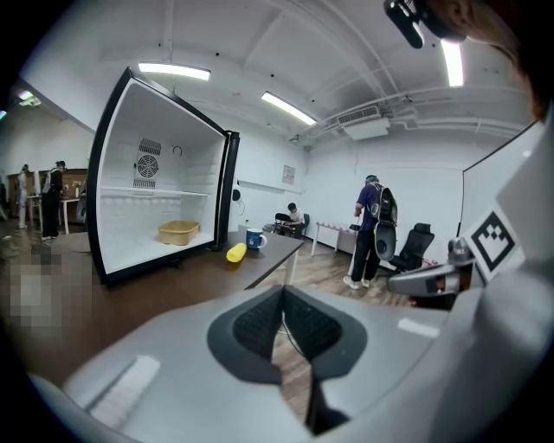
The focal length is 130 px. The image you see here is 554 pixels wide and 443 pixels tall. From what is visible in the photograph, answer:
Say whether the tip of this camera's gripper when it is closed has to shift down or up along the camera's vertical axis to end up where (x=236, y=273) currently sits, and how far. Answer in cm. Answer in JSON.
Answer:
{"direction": "down", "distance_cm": 11.2}

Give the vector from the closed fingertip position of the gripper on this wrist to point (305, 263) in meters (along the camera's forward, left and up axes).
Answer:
(2.211, -0.473, -0.737)

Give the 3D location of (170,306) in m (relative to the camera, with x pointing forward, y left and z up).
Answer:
(0.193, 0.228, -0.179)

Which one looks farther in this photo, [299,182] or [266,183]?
[299,182]

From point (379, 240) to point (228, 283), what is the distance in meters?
1.816

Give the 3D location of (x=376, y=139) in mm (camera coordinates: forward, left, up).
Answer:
(2471, -2394, 2010)

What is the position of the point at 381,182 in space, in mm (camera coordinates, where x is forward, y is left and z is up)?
(2475, -2311, 887)

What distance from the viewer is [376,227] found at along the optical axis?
4.781ft

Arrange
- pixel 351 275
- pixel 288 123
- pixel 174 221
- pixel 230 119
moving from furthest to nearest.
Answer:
pixel 288 123 → pixel 230 119 → pixel 351 275 → pixel 174 221

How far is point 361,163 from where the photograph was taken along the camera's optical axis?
287.0cm

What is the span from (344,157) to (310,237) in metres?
2.640

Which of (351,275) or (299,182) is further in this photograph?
(299,182)

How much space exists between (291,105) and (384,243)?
2.784 meters

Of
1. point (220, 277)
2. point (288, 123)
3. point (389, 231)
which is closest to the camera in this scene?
point (220, 277)

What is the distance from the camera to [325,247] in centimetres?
357.2

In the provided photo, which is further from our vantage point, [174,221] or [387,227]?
[387,227]

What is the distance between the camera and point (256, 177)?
3.494 metres

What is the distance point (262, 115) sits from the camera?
2824 mm

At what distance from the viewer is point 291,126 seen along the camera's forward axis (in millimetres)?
3253

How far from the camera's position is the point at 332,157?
3.575 m

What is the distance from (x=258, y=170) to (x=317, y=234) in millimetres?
2345

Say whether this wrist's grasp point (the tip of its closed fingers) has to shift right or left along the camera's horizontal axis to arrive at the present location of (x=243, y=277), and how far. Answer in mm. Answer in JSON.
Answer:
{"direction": "left", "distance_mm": 117}

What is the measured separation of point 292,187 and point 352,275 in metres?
3.324

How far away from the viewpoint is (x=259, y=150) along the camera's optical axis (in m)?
3.360

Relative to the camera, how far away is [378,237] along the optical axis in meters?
1.448

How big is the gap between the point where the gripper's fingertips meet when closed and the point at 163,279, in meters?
0.369

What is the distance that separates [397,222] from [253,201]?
11.637 ft
